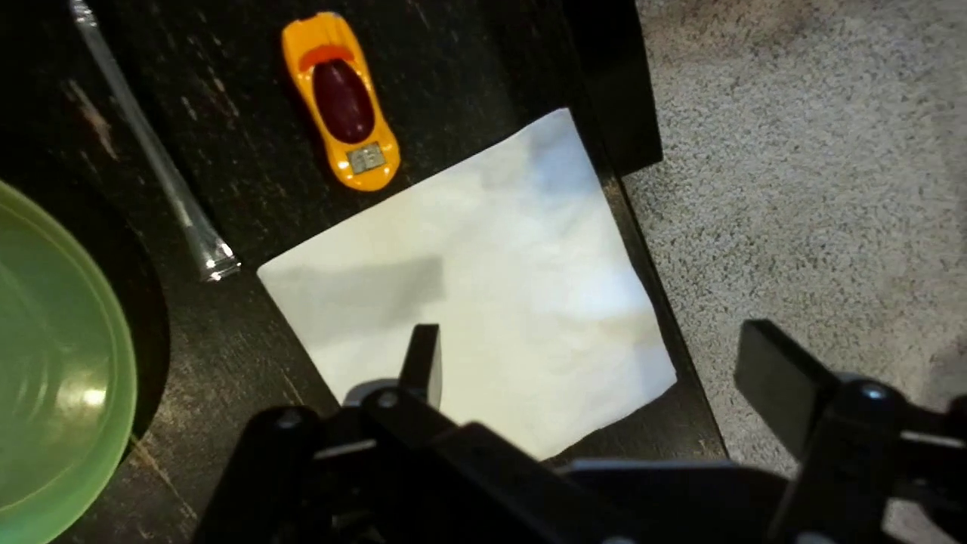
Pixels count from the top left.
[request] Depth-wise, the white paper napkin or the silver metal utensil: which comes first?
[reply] The nearer one is the silver metal utensil.
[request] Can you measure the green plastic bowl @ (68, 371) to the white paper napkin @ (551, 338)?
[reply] The distance is about 8.8 inches.
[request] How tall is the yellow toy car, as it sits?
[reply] It's 0.7 inches tall.
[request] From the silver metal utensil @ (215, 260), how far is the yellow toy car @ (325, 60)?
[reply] My estimate is 4.0 inches.
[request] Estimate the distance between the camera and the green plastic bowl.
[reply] That's 9.6 inches.
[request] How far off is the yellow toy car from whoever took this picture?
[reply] Its depth is about 8.9 inches.
